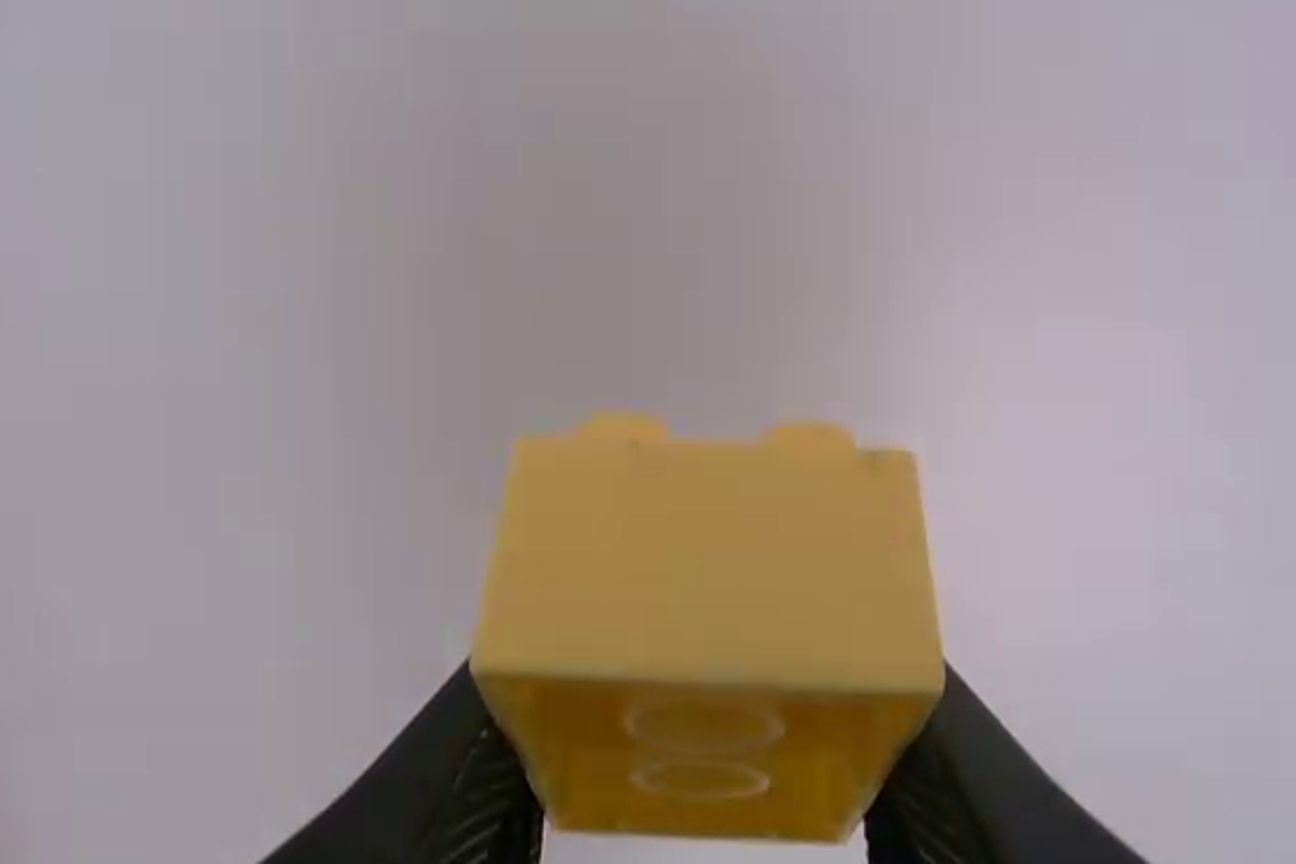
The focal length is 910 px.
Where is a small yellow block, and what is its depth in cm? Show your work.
Pixel: (704, 658)
Opposite edges: (481, 617), (938, 639)
Size in pixels = sqrt((938 - 481)**2 + (639 - 617)**2) = 458 px
Real size ~ 3.3 cm
Depth = focal length * real size / size in pixels = 910 * 3.3 / 458 = 6.6 cm
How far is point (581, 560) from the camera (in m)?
0.066
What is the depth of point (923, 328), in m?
0.200
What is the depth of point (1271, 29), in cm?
18.7
